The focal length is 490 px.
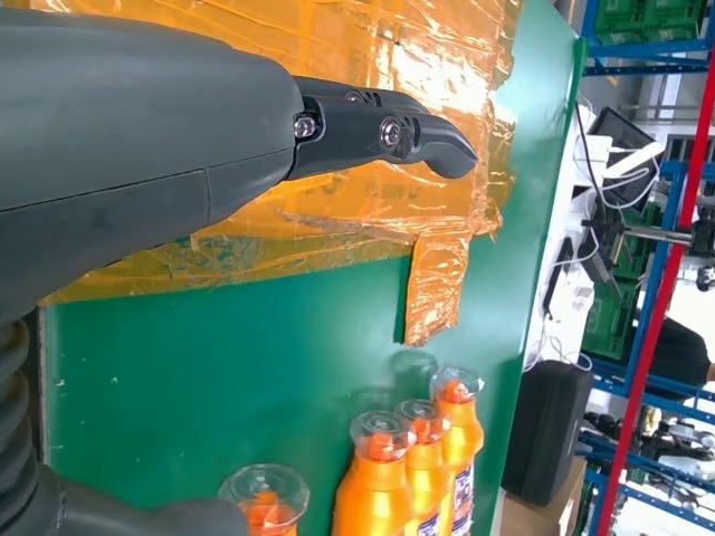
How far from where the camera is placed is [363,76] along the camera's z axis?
14.65 inches

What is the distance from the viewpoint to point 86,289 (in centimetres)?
23.8

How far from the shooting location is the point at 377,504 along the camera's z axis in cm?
44.9

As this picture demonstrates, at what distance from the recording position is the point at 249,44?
0.284 m
